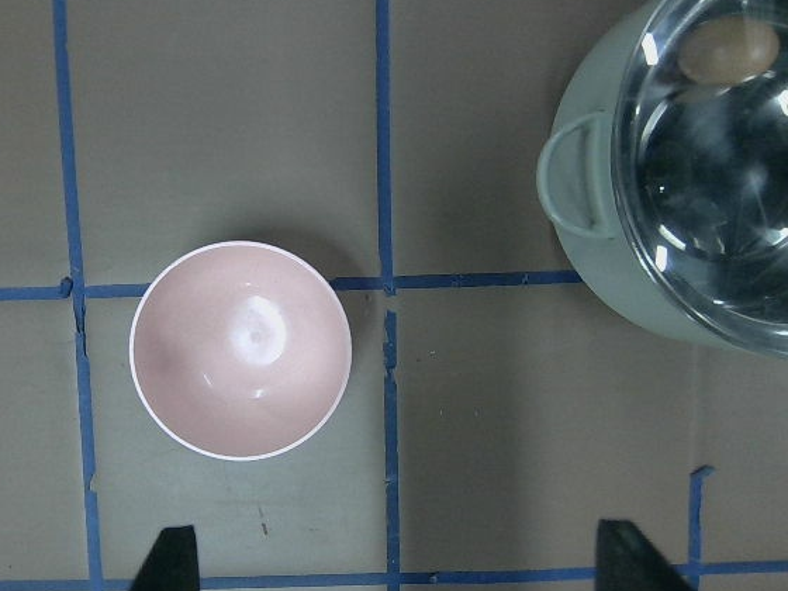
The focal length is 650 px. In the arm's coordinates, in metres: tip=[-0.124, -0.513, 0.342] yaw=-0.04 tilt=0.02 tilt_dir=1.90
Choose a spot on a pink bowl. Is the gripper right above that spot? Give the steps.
Pink bowl: at (239, 346)
Spot straight below the gripper: (360, 341)
Offset right in the picture ≈ -0.092 m
Offset up in the picture ≈ -0.004 m
Picture right, in the arm's axes = (cos(yaw), sin(yaw)) = (cos(-0.04), sin(-0.04)) = (0.999, -0.040)
Picture up, in the arm's axes = (-sin(yaw), cos(yaw)) = (0.040, 0.999)
Move = offset right * picture right + offset up * picture up = -0.092 * (0.999, -0.040) + (-0.004) * (0.040, 0.999) = (-0.092, 0.000) m
Target = tip + move = (-0.124, -0.513) + (-0.092, 0.000) = (-0.216, -0.513) m
Distance to move = sqrt((-0.092)^2 + 0.000^2) = 0.092 m
Lined up (within 0.02 m)? 0.092 >= 0.02, so no
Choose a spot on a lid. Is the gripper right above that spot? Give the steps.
Lid: at (701, 111)
Spot straight below the gripper: (360, 341)
Offset right in the picture ≈ 0.233 m
Offset up in the picture ≈ 0.162 m
Picture right, in the arm's axes = (cos(yaw), sin(yaw)) = (cos(-0.04), sin(-0.04)) = (0.999, -0.040)
Picture up, in the arm's axes = (-sin(yaw), cos(yaw)) = (0.040, 0.999)
Move = offset right * picture right + offset up * picture up = 0.233 * (0.999, -0.040) + 0.162 * (0.040, 0.999) = (0.239, 0.153) m
Target = tip + move = (-0.124, -0.513) + (0.239, 0.153) = (0.115, -0.360) m
Distance to move = sqrt(0.239^2 + 0.153^2) = 0.284 m
Lined up (within 0.02 m)? 0.284 >= 0.02, so no
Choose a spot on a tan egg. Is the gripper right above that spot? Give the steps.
Tan egg: at (726, 51)
Spot straight below the gripper: (360, 341)
Offset right in the picture ≈ 0.232 m
Offset up in the picture ≈ 0.194 m
Picture right, in the arm's axes = (cos(yaw), sin(yaw)) = (cos(-0.04), sin(-0.04)) = (0.999, -0.040)
Picture up, in the arm's axes = (-sin(yaw), cos(yaw)) = (0.040, 0.999)
Move = offset right * picture right + offset up * picture up = 0.232 * (0.999, -0.040) + 0.194 * (0.040, 0.999) = (0.240, 0.185) m
Target = tip + move = (-0.124, -0.513) + (0.240, 0.185) = (0.116, -0.328) m
Distance to move = sqrt(0.240^2 + 0.185^2) = 0.303 m
Lined up (within 0.02 m)? 0.303 >= 0.02, so no
